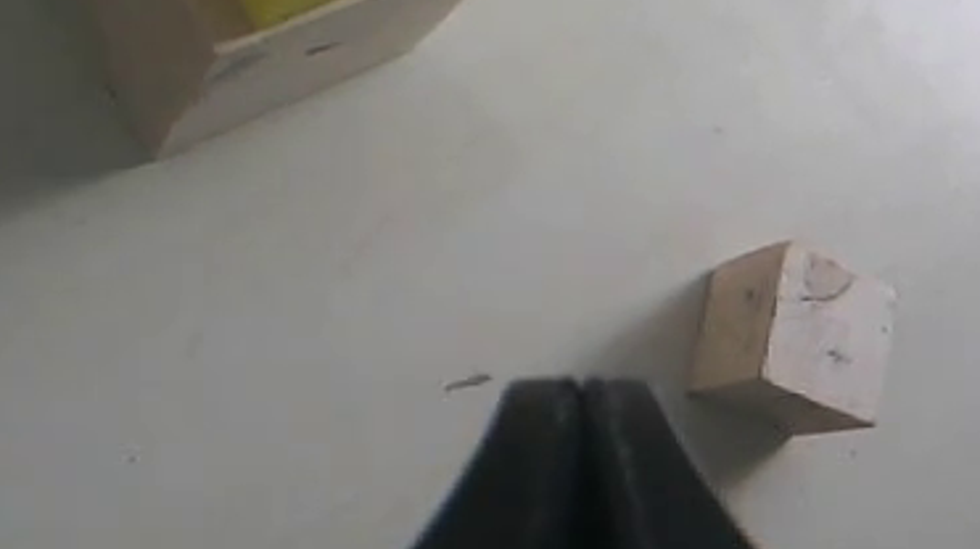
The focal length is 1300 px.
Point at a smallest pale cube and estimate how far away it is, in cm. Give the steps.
Location: (791, 349)
Edges: (704, 319), (885, 358)
Size in pixels = √((885 − 704)² + (358 − 319)²) = 185 px
True size ≈ 5.1 cm
Distance from the camera = focal length × true size ÷ size in pixels = 1300 × 5.1 ÷ 185 = 35.8 cm
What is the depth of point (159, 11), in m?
0.275
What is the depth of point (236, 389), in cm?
31.9
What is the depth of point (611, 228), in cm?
37.8
